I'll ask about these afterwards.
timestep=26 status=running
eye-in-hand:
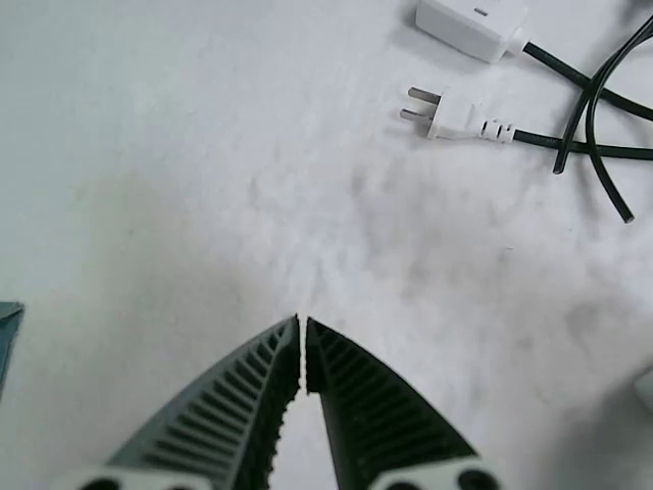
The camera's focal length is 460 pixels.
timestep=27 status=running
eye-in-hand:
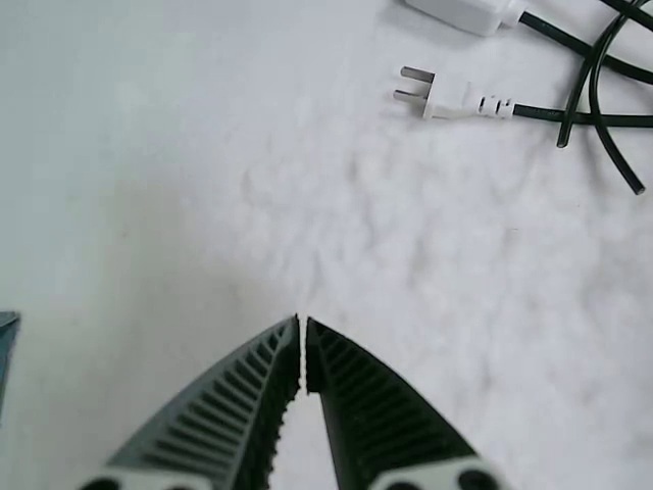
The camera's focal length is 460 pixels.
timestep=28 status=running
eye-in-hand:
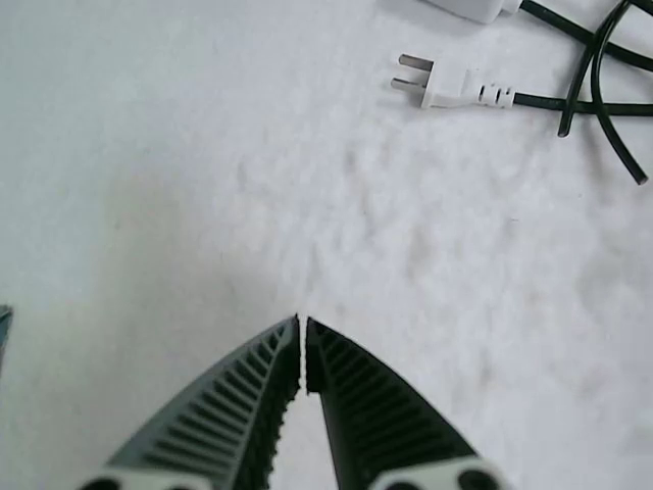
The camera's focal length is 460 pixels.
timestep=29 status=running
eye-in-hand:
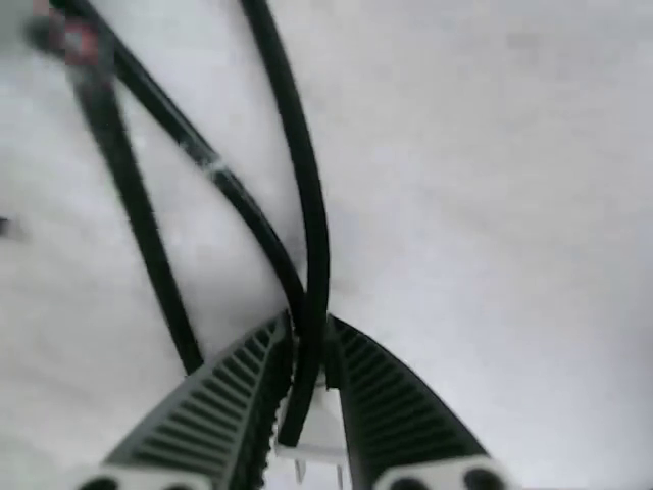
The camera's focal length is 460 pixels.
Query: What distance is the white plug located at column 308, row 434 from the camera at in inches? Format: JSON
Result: {"answer_in": 6}
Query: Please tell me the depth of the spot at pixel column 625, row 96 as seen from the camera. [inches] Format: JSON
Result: {"answer_in": 4}
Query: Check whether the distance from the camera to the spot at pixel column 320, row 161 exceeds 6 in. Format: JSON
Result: {"answer": false}
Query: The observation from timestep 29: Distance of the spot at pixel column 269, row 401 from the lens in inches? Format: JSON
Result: {"answer_in": 4}
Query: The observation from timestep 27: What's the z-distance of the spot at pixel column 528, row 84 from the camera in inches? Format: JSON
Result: {"answer_in": 8}
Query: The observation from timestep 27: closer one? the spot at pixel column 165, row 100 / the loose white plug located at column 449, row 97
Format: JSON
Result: {"answer": "loose white plug located at column 449, row 97"}
